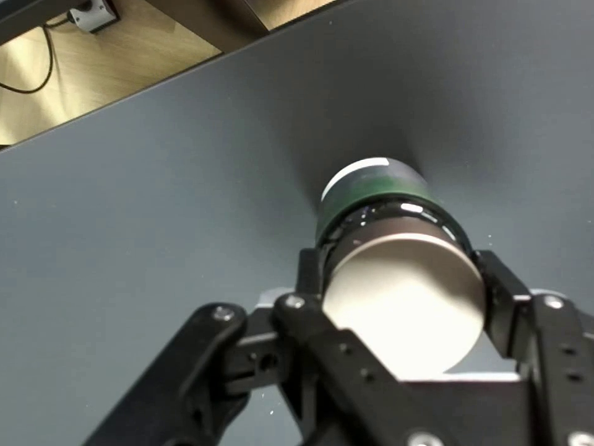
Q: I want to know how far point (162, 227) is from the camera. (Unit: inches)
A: Approximately 11.3 inches
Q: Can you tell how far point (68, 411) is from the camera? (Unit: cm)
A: Approximately 31.9 centimetres
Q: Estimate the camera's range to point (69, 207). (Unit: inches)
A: Approximately 11.4 inches
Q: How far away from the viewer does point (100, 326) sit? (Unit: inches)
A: Approximately 12.0 inches
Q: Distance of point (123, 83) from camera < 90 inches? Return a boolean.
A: True
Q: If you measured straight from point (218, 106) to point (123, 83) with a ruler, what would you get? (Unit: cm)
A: Approximately 91.8 centimetres
